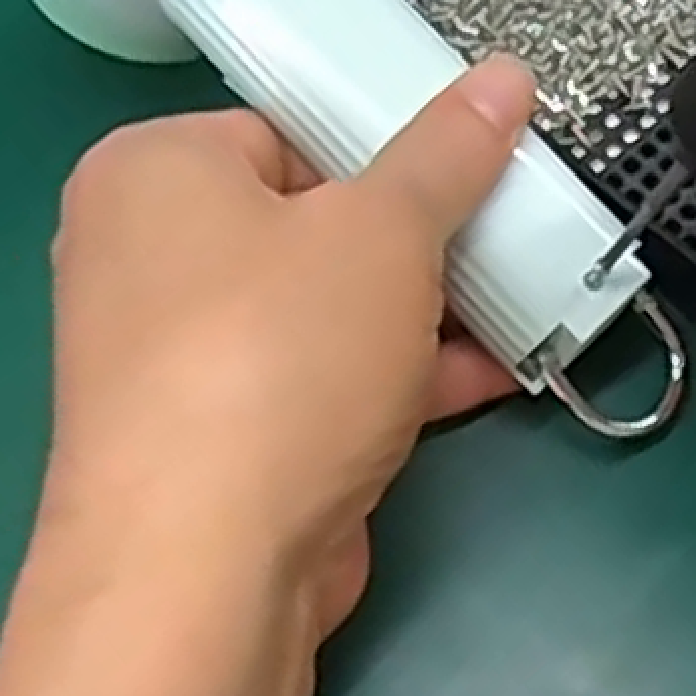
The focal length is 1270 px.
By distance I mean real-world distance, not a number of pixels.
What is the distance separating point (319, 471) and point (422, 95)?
98 millimetres

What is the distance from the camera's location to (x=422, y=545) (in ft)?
0.905

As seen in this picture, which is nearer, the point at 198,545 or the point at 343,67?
the point at 198,545

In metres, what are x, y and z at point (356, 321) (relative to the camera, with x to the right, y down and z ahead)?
(0.001, -0.004, 0.207)

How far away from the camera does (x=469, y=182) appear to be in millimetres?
240

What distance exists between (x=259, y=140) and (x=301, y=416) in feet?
0.295

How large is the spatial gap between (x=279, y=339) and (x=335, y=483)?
24 mm

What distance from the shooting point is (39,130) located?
0.400m

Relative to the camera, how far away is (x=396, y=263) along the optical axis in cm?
21.2

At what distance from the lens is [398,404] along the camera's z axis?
0.209 meters

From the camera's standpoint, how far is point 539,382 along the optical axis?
10.65 inches

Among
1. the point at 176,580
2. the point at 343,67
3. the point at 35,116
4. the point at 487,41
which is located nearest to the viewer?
the point at 176,580

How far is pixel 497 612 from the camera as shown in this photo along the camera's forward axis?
0.895 ft

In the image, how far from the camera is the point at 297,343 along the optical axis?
0.203 metres

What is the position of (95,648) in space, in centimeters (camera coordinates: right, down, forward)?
(-3.6, 4.3, 18.7)

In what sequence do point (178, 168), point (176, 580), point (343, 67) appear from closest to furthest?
point (176, 580), point (178, 168), point (343, 67)

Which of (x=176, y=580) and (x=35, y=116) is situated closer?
(x=176, y=580)

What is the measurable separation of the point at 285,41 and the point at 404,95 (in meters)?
0.027

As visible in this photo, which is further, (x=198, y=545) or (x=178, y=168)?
(x=178, y=168)

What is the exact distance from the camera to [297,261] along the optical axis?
0.676 feet

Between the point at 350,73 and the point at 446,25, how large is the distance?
0.057 m

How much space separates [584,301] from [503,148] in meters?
0.036

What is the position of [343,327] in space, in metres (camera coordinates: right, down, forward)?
(-0.001, -0.003, 0.206)
